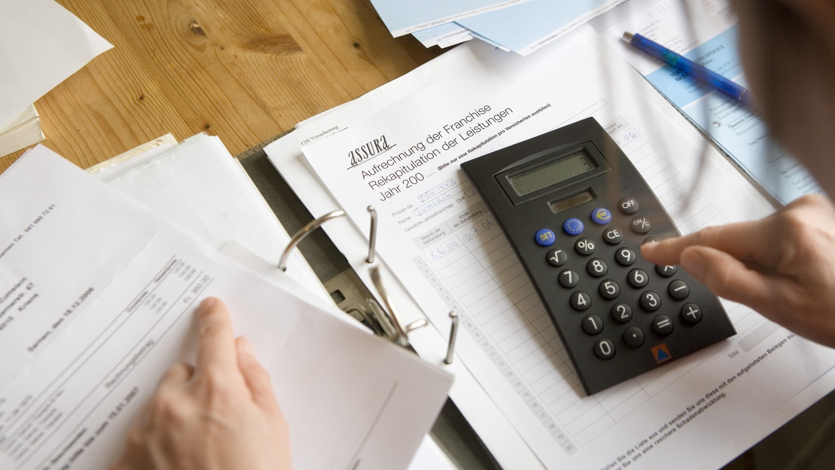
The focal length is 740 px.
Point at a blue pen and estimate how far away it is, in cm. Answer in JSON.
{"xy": [691, 68], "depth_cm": 56.7}
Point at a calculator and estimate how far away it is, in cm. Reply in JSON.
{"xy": [596, 253], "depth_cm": 47.2}
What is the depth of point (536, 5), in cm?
57.6
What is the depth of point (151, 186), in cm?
47.6
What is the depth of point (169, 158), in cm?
48.6
